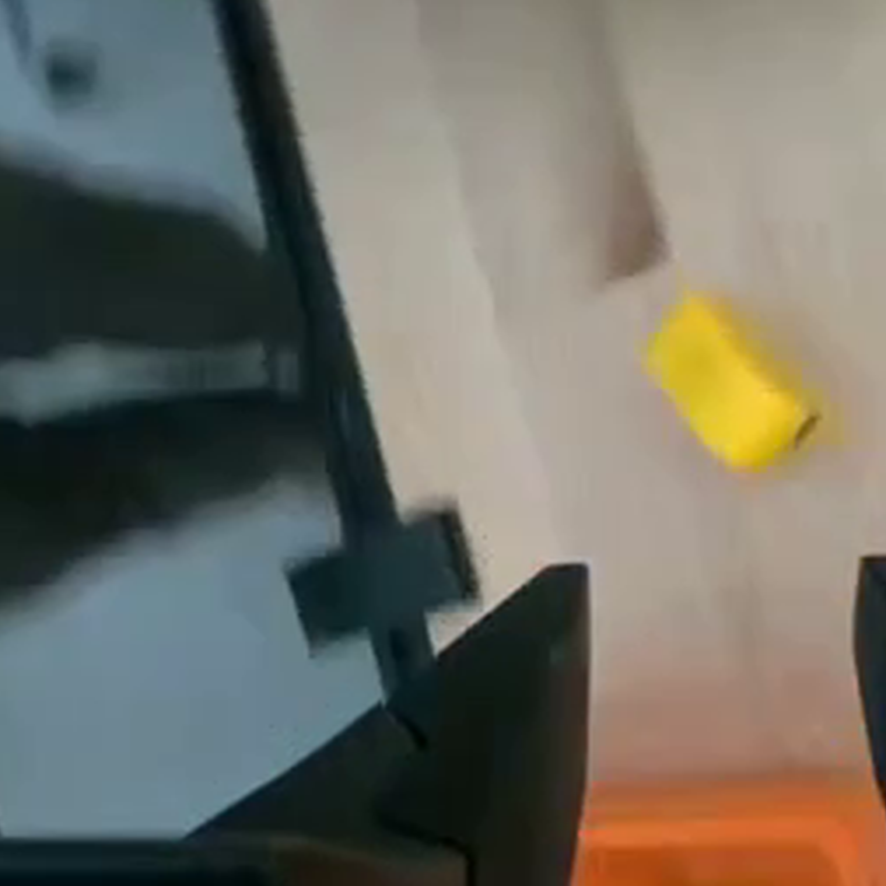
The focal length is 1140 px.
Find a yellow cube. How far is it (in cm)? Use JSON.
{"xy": [733, 383], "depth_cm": 22.1}
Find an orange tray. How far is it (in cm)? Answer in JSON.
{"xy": [751, 859], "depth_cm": 24.8}
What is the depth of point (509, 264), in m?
0.267
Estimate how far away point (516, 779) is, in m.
0.068
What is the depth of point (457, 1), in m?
0.269
